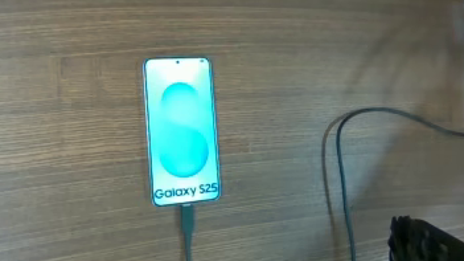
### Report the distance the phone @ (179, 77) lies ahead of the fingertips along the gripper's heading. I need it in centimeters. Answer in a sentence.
Ignoring sideways offset, the phone @ (179, 77) is ahead of the fingertips along the approach axis by 32.5 cm.

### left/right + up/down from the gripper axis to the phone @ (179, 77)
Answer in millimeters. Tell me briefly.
Shift 20 mm to the left and 112 mm down.

